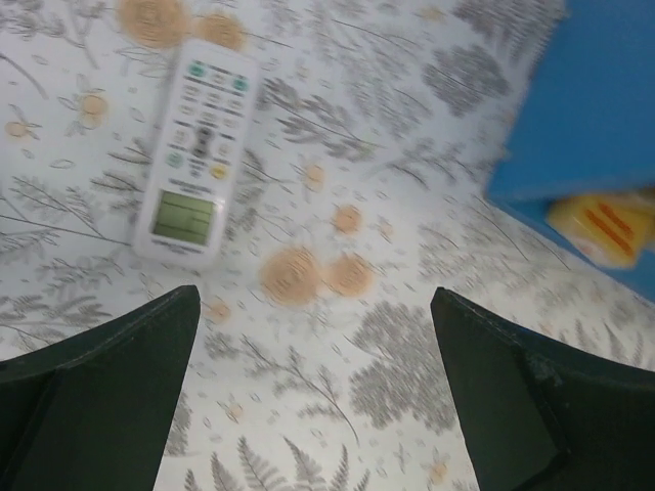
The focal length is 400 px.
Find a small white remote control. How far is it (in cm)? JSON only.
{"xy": [197, 155], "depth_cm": 22.8}
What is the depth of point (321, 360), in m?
0.27
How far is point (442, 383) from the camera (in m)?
0.30
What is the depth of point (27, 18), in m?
0.22
